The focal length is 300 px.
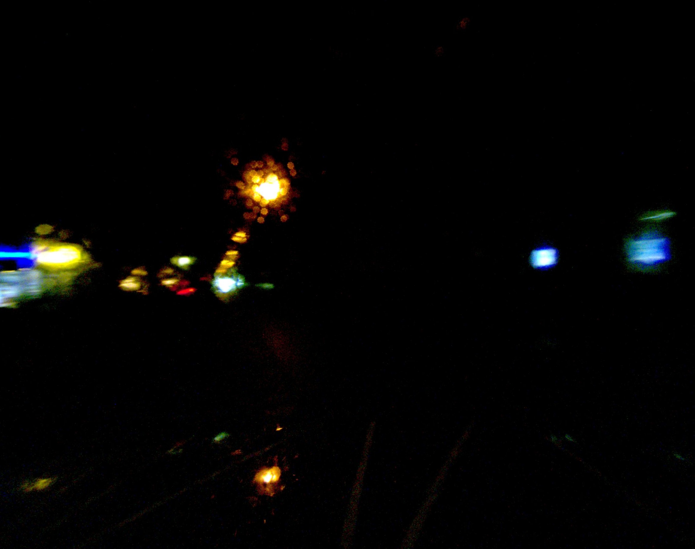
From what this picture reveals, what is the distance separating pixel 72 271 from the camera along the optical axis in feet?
35.6

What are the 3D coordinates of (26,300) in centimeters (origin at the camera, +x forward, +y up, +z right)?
(1056, -83, -1022)

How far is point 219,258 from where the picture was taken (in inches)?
2764

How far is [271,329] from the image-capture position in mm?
9834

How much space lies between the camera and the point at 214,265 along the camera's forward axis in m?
69.0

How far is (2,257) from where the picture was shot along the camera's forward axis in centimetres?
1028

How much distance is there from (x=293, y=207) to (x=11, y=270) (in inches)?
1635

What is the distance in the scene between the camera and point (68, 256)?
35.5ft

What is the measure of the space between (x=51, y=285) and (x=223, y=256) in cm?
6872

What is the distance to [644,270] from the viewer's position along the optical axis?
27.9 ft

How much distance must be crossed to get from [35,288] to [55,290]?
2066mm

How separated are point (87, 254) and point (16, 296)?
2552 millimetres

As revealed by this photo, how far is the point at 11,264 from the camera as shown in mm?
10360

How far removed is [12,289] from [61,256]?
5.20 ft

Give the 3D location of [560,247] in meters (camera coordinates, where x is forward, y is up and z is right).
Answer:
(10.41, 1.01, 8.07)

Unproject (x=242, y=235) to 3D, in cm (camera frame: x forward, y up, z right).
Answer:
(4921, 629, -1651)

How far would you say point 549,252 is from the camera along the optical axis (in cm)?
1133
